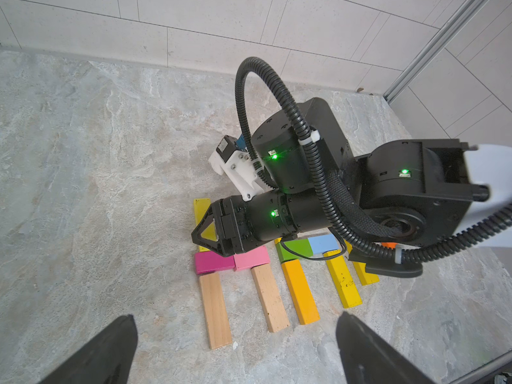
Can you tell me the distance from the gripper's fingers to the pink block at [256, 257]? Estimated at 26.1cm.
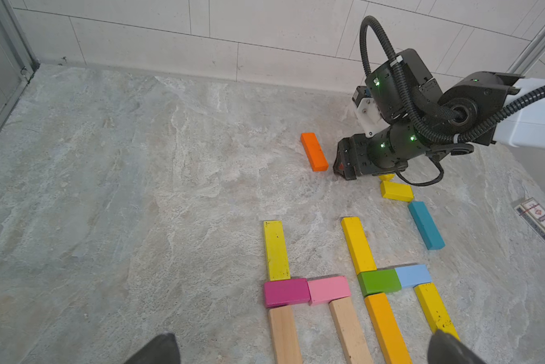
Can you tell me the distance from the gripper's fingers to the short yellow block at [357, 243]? Estimated at 34.2cm.
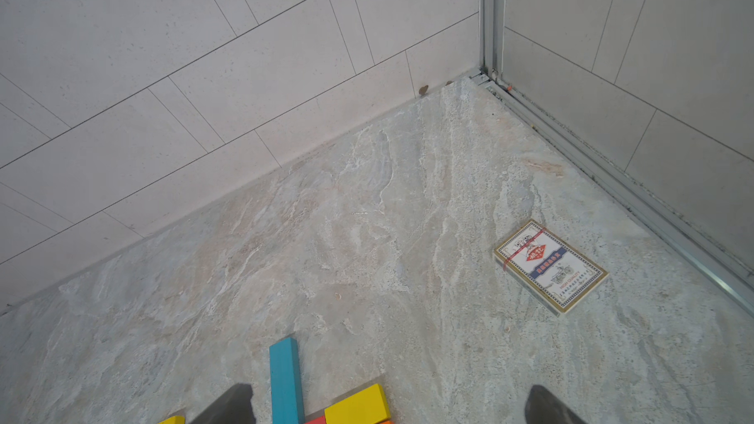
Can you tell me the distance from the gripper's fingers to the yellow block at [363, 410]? Estimated at 20.7cm.
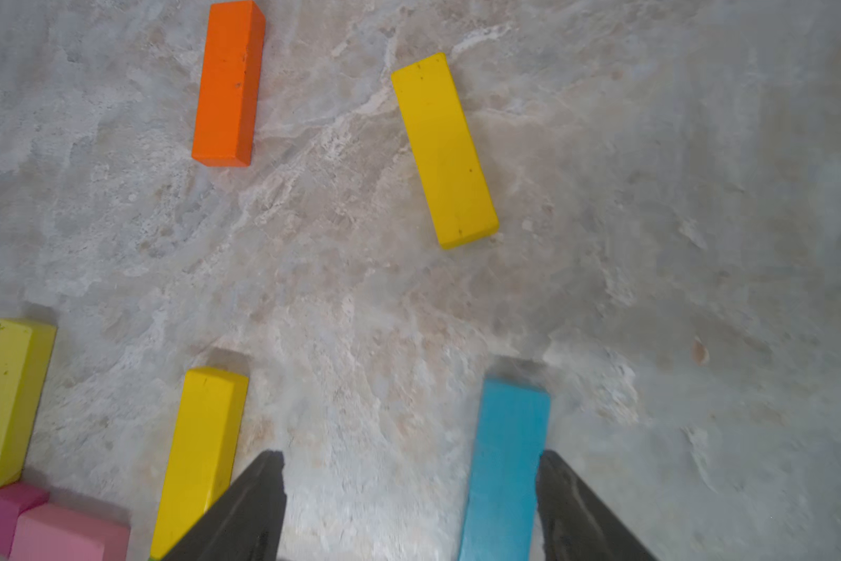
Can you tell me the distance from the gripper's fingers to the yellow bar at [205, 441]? Estimated at 14.4cm.
